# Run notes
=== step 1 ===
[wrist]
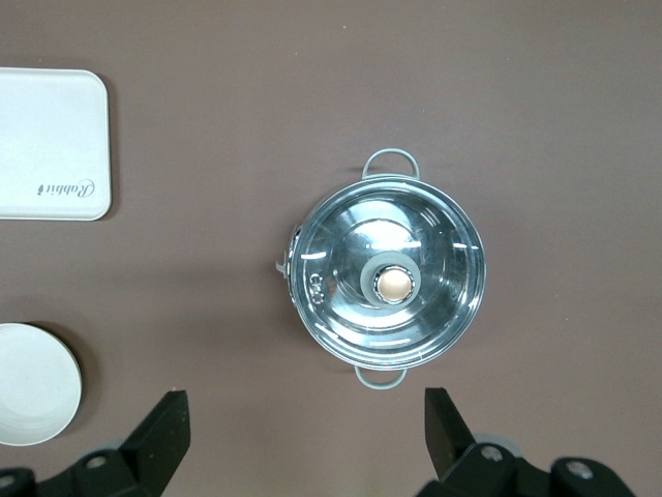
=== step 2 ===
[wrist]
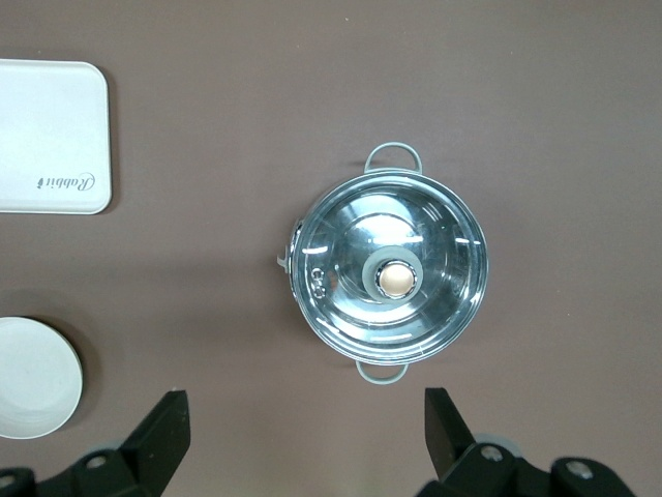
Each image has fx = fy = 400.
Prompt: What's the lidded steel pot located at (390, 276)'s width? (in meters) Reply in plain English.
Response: From the image, the width of the lidded steel pot located at (390, 276) is estimated at 0.242 m.

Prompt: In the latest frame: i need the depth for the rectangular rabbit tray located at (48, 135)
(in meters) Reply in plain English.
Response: The rectangular rabbit tray located at (48, 135) appears at a camera distance of 0.593 m.

